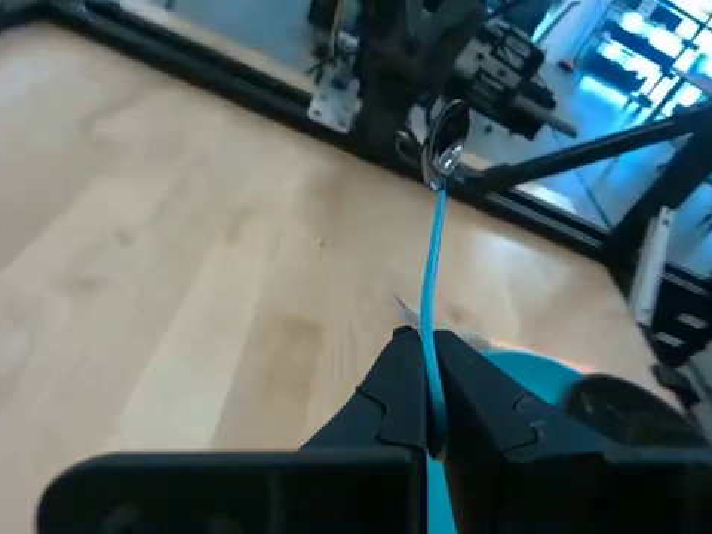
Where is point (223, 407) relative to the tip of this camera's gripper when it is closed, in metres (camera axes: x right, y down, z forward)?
(-0.090, 0.057, 0.160)

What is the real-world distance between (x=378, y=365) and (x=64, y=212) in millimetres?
319

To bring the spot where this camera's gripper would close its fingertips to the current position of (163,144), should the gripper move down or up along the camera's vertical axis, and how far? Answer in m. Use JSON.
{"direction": "up", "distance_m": 0.128}

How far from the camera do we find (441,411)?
86 millimetres

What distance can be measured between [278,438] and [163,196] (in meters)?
0.216

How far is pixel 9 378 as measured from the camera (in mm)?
238

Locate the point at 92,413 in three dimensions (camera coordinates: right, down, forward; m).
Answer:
(-0.128, 0.072, 0.241)

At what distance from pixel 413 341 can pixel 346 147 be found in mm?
495

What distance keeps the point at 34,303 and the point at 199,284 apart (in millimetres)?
92

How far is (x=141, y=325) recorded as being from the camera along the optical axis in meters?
0.289

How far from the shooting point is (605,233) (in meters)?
0.648

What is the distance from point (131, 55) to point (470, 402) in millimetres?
575

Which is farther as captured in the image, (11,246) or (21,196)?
(21,196)

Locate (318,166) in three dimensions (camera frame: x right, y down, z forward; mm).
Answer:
(-39, -106, 516)

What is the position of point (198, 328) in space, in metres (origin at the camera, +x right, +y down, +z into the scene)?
(-0.097, 0.038, 0.302)

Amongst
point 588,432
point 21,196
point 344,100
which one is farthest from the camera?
point 344,100

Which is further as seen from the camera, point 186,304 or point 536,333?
point 536,333

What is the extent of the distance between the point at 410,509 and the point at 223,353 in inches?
10.86

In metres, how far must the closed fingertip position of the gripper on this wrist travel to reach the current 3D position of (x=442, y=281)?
0.347

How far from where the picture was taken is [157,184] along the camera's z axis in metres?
0.390

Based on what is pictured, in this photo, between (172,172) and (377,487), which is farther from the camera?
(172,172)

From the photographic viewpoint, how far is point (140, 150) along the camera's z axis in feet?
1.358

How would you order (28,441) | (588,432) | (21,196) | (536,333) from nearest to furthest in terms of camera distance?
(588,432) < (28,441) < (21,196) < (536,333)

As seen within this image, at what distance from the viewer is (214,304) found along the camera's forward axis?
32.1cm

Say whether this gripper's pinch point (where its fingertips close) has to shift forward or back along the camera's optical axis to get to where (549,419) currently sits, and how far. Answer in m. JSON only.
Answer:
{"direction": "back", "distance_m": 0.045}

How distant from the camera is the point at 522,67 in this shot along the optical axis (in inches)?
13.65

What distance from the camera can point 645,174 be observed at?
591mm
